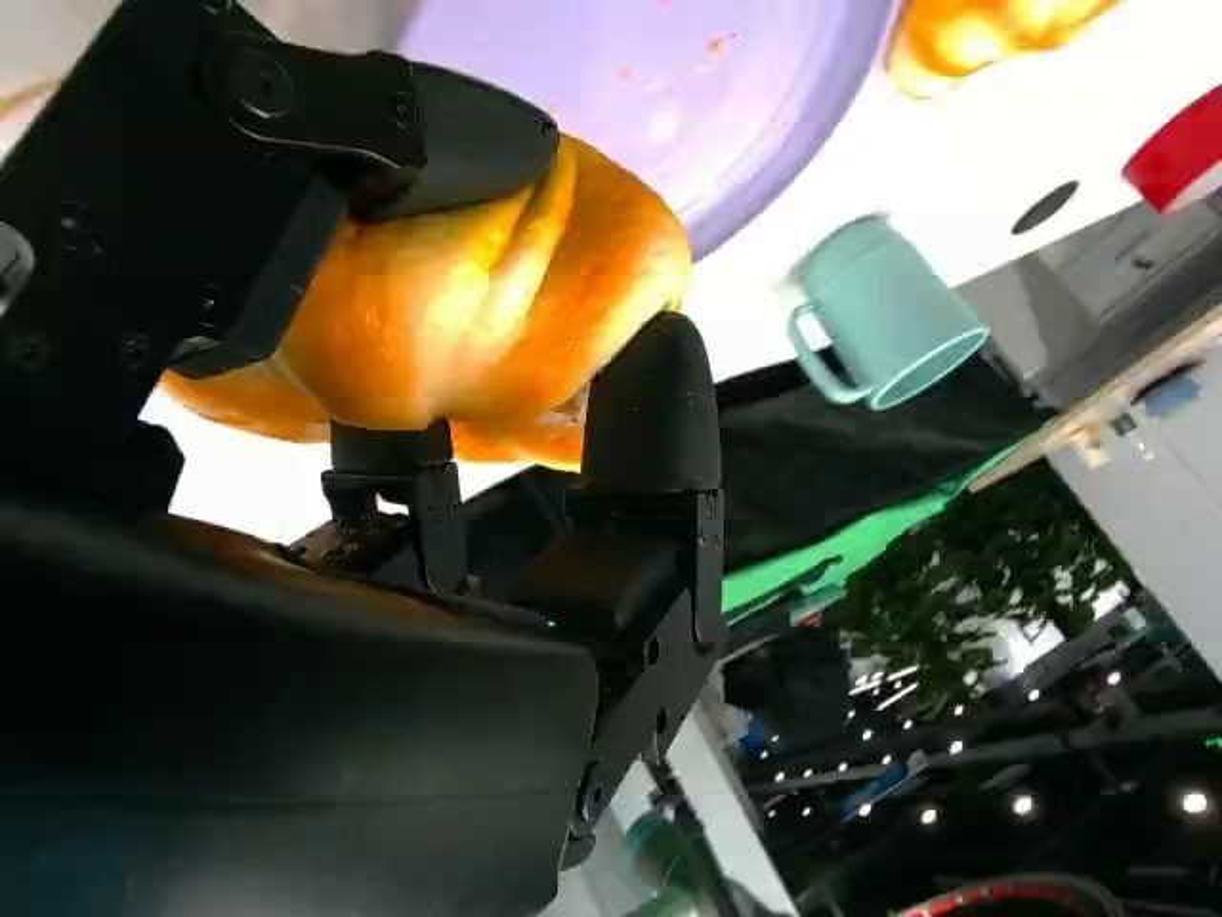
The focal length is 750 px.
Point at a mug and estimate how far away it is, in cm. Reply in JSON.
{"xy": [902, 329], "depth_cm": 41.6}
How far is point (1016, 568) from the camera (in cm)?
360.5
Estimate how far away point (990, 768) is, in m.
4.242
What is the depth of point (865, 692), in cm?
427.5
